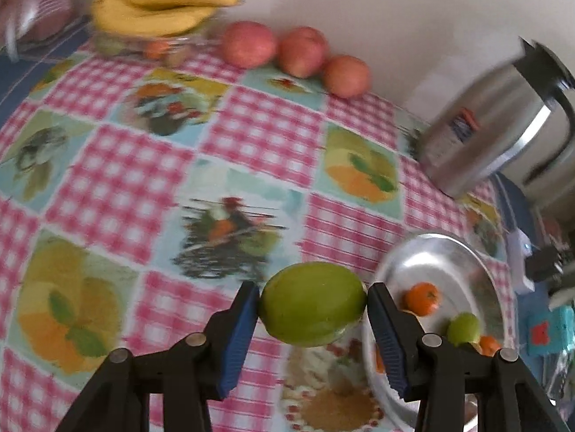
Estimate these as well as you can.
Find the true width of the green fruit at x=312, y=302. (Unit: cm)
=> Roughly 4.4 cm.
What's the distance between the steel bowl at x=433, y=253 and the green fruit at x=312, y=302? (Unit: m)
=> The distance is about 0.243 m.
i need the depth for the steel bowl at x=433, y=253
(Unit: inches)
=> Looks like 11.7 in.
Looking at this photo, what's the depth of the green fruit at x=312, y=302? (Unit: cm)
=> Close to 10.2 cm.
